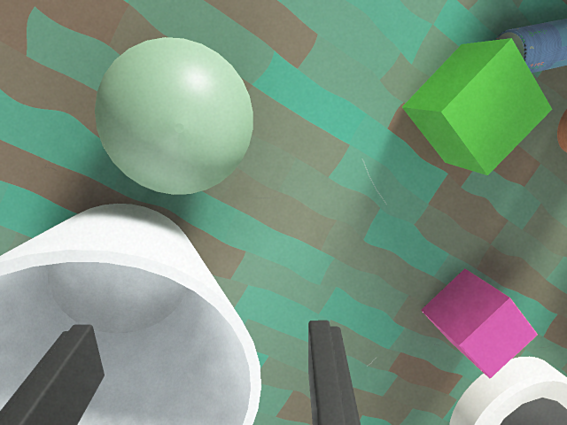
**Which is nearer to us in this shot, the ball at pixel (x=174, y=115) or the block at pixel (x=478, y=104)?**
ball

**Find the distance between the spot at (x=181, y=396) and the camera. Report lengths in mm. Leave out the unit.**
147

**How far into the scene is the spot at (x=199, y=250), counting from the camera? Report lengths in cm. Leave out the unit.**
18.4

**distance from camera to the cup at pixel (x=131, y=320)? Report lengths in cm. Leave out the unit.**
18.2

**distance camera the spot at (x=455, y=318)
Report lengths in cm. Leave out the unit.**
21.1

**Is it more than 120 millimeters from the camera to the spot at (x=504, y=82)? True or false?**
True.

